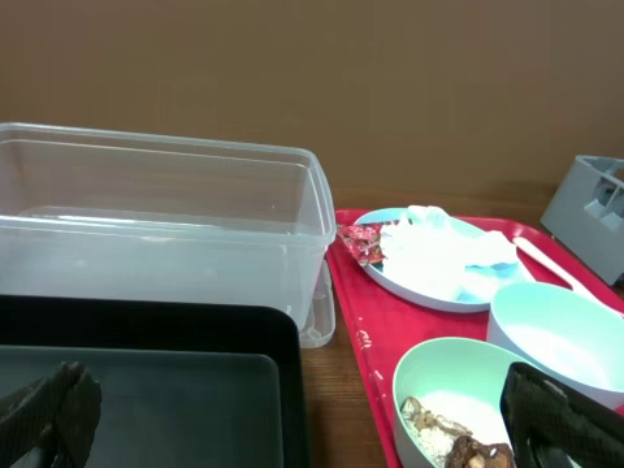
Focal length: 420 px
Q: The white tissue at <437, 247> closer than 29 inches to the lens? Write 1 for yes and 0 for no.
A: 1
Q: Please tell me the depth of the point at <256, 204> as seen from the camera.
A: Around 46.5 centimeters.
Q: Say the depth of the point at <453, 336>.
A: 38.0 centimeters from the camera.
